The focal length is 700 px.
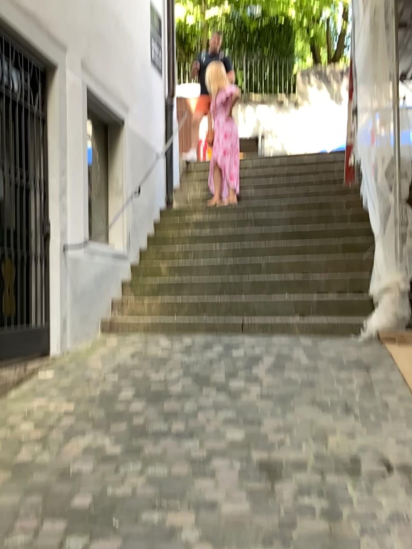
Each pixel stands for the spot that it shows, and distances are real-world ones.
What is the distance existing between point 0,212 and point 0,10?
1214 millimetres

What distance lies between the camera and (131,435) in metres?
3.32

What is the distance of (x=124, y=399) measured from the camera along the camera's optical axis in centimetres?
393

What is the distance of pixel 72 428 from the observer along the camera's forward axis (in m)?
3.44

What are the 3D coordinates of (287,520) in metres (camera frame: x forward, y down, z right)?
(2.39, 0.84, 0.28)

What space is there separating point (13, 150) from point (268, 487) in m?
2.78

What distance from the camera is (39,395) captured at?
4069mm

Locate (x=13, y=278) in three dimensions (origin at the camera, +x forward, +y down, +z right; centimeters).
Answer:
(445, 3, -124)

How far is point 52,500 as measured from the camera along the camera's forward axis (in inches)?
103

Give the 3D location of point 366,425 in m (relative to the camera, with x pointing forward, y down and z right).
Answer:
(3.32, 0.71, 0.76)

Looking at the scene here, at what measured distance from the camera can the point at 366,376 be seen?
4168mm

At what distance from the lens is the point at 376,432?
322 cm

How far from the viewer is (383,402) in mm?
3653

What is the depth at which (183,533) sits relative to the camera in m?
2.32
